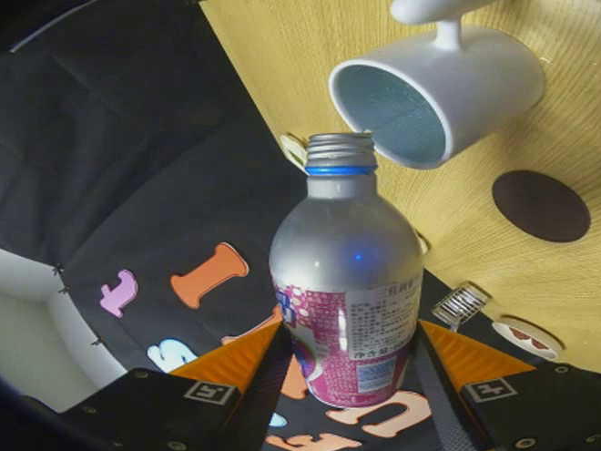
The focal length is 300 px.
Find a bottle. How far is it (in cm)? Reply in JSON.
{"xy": [344, 251], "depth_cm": 9.7}
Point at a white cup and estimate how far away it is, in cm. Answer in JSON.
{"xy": [429, 91], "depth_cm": 7.6}
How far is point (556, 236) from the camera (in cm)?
17.6
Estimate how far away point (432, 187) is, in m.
0.27
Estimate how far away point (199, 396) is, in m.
0.07
